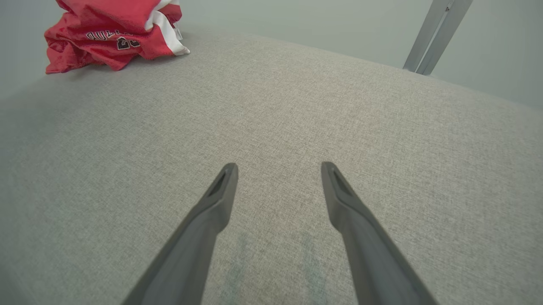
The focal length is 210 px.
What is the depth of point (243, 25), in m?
0.73
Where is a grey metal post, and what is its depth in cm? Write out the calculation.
Pixel: (430, 31)
Edge pixels: (421, 26), (450, 40)
Span in the image = √((450 − 421)² + (40 − 26)²) = 32 px
Real span ≈ 7.6 cm
Depth = focal length × real span ÷ span in the image = 210 × 7.6 ÷ 32 = 49.9 cm
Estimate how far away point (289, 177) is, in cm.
18.7
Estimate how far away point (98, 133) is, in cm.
23.5
